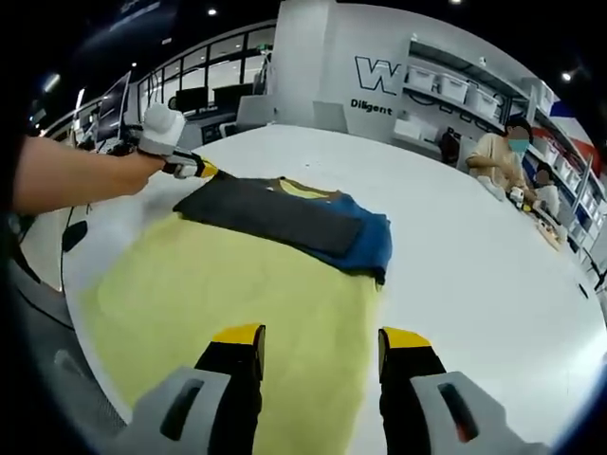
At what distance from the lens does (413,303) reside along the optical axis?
20.2 cm

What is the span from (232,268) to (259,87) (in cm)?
264.2

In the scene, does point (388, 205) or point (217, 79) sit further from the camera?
point (217, 79)

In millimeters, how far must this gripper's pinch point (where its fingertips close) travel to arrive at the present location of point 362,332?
62

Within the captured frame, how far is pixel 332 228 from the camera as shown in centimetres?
28.0

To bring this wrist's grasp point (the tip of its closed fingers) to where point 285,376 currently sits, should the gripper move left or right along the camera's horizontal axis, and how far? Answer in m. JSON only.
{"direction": "left", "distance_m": 0.037}

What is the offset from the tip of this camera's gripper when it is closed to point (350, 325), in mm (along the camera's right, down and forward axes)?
(22, 28, 48)

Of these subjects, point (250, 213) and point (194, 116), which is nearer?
point (250, 213)

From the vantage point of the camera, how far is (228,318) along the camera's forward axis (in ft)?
0.556

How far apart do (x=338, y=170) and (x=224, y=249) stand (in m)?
0.358

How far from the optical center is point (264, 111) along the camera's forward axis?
1.907 metres

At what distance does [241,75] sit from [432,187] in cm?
383.7

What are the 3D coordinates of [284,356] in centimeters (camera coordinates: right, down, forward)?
(-2.7, 10.2, 14.9)

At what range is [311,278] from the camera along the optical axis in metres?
0.219

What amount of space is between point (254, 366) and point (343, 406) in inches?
4.12

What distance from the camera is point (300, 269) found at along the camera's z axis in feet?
0.744

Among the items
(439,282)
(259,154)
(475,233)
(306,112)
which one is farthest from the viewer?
(306,112)

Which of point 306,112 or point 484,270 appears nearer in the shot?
point 484,270

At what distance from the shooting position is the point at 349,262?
233 mm

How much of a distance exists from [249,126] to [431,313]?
236.3 cm

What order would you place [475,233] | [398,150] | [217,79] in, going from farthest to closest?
[217,79], [398,150], [475,233]

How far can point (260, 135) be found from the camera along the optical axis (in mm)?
774

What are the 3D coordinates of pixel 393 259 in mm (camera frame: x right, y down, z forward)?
(105, 29, 256)

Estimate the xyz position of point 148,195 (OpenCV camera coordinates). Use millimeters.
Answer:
(-385, -97, 334)

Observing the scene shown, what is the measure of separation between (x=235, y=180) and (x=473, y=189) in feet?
2.738

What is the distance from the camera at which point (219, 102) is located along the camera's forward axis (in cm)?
268.0

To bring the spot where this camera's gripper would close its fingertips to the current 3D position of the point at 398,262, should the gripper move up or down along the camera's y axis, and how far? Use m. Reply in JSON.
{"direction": "up", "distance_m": 0.023}
